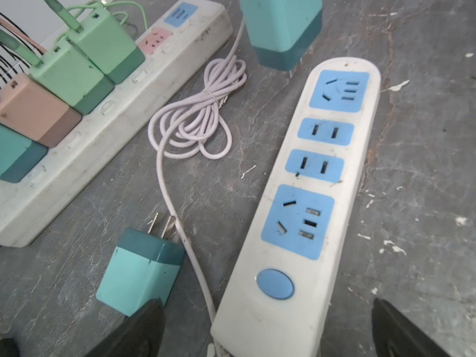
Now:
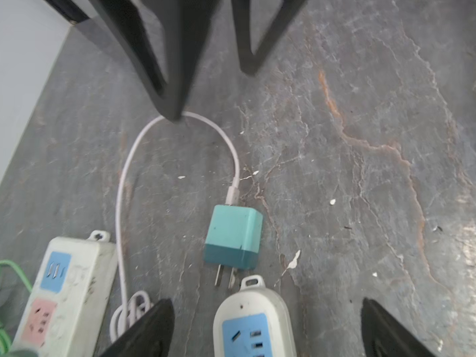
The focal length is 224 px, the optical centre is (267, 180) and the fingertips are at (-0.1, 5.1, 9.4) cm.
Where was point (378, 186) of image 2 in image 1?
out of view
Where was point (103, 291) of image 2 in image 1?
[211, 45]
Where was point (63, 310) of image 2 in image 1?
[176, 38]
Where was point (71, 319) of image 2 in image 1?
[180, 46]
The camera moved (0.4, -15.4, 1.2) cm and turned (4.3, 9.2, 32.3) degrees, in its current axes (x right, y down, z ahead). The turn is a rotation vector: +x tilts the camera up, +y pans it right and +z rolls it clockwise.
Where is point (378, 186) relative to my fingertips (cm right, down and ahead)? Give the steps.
Match in image 1: out of view, so can't triangulate
Depth ≈ 17.8 cm
Right of the camera = (x − centre x) × depth / focal length = (378 − 267) × 17.8 / 224 = 8.8 cm
Down from the camera = (y − centre y) × depth / focal length = (186 − 180) × 17.8 / 224 = 0.5 cm
Offset = (right, down, depth) − fingertips = (8.8, 0.5, 17.8) − (-0.1, 5.1, 9.4) = (8.9, -4.6, 8.4) cm
Between the fingers? no
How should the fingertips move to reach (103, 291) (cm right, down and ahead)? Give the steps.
Match in image 1: (211, 45)
Lens distortion: small, but non-square pixels can throw off triangulation
Depth ≈ 22.4 cm
Right of the camera ≈ -16.5 cm
Down from the camera ≈ 10.4 cm
Offset = (right, down, depth) − fingertips = (-16.5, 10.4, 22.4) − (-0.1, 5.1, 9.4) = (-16.4, 5.3, 13.0) cm
Between the fingers? no
